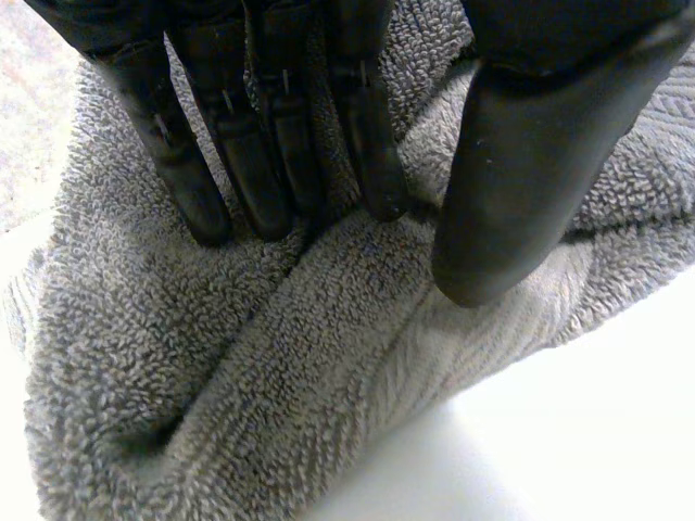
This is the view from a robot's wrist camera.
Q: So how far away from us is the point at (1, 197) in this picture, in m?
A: 0.515 metres.
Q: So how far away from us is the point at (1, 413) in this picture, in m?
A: 0.212 metres.
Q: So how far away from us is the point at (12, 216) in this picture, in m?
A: 0.527 metres.
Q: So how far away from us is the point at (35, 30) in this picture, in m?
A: 0.495 metres.
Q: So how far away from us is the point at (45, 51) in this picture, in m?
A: 0.505 metres.
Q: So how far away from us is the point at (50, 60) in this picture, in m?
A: 0.510 metres.
